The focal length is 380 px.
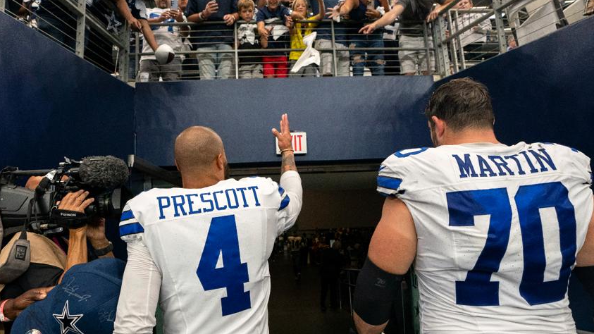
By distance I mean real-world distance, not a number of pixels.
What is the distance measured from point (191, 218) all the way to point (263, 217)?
30 cm

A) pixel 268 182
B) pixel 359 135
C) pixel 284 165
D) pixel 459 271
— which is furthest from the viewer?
pixel 359 135

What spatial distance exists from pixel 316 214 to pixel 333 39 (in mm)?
6917

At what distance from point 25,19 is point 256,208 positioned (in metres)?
3.37

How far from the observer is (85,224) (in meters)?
1.82

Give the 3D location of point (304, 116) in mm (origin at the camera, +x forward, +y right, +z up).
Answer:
(5049, 81, 651)

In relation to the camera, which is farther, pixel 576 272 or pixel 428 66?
pixel 428 66

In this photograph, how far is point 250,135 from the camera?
16.2 ft

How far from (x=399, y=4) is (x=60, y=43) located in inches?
167

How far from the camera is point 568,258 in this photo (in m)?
1.41

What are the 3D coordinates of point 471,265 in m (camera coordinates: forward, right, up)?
(1.36, 0.61, -0.35)

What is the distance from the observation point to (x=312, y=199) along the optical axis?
11620 millimetres

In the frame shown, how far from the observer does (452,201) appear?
1.38m

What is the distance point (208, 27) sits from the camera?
559cm

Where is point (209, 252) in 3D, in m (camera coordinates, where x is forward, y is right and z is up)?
(1.51, -0.36, -0.35)

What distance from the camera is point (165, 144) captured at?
4762mm

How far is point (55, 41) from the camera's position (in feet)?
10.8

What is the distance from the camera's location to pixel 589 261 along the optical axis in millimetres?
1537

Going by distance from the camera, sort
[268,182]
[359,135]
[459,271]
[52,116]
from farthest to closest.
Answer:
[359,135], [52,116], [268,182], [459,271]

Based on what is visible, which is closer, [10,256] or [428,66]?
[10,256]

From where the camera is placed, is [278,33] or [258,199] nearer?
[258,199]

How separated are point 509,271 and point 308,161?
3714 mm

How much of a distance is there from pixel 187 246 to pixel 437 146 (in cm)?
111
